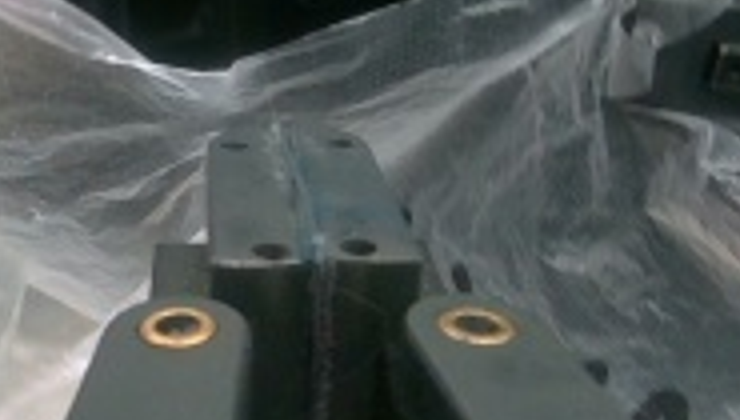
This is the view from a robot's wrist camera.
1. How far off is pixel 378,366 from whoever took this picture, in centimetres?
8.8 cm.
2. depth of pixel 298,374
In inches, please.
3.4 in.
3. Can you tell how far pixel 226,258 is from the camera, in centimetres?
8.6 cm.
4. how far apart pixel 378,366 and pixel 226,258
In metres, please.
0.019 m.
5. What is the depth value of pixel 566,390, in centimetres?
7.2 cm.
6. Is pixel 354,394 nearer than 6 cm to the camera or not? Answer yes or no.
No.
